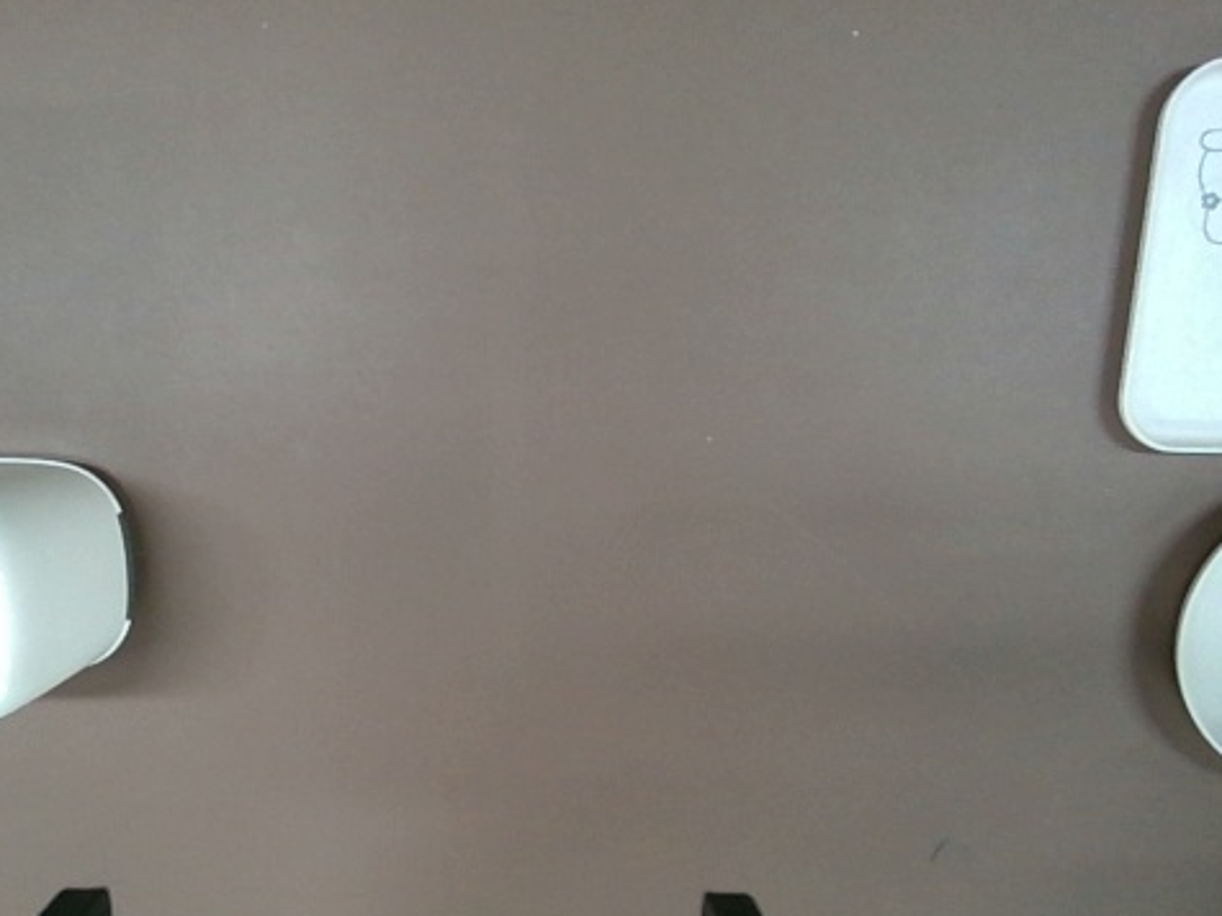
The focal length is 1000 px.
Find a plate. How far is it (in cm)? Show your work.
Location: (1200, 389)
Endpoints: (1201, 68), (1201, 451)
Apparent span = 451 - 68 = 383 px
Real span ≈ 21.6 cm
Depth = focal length * real span / apparent span = 1000 * 21.6 / 383 = 56.4 cm
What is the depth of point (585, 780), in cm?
66.5
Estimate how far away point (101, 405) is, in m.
0.636
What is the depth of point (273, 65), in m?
0.591
